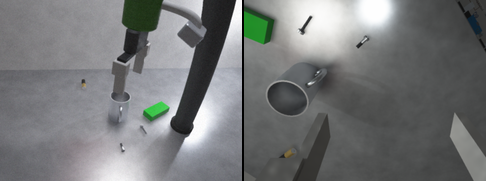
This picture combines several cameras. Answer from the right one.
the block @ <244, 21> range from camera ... 38.8 cm
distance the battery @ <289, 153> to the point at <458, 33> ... 52.6 cm
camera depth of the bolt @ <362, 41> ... 40.2 cm
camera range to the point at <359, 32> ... 40.4 cm
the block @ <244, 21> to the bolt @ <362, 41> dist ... 22.8 cm
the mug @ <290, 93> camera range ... 44.9 cm
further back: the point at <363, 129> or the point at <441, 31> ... The point at <363, 129>
